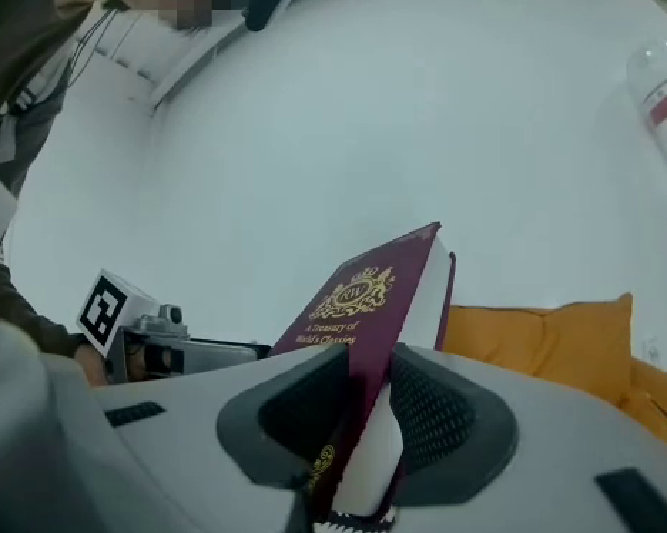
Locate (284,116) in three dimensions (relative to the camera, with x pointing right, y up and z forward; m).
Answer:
(-0.232, 0.634, 0.797)

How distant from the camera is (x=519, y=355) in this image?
32.6 cm

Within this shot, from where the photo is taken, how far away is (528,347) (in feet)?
1.058

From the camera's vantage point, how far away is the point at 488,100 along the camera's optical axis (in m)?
0.449

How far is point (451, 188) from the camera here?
52.5cm

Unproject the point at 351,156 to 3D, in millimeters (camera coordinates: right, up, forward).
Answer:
(52, 368, 661)

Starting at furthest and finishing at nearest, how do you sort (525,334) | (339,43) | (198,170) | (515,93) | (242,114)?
(198,170), (242,114), (339,43), (515,93), (525,334)

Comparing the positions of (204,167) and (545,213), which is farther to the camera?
(204,167)

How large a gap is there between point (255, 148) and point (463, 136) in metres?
0.837

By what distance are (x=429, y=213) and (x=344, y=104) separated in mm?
529

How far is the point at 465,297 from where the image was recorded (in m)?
0.510

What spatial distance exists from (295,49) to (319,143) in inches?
26.67

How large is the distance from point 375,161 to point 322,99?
1.284ft

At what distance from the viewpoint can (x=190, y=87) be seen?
126.7 centimetres

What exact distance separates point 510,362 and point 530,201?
0.431 metres

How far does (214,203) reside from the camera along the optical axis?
0.984 metres

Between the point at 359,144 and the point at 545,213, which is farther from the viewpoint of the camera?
the point at 359,144

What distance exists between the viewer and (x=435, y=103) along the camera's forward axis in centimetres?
52.9

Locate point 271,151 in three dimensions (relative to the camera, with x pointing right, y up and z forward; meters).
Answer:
(-0.271, 0.468, 0.820)

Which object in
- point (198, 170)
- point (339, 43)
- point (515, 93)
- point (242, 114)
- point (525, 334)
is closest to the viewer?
point (525, 334)

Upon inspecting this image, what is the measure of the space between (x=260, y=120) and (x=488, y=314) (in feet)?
3.747

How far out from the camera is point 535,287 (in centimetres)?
42.2

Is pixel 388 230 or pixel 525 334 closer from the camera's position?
pixel 525 334
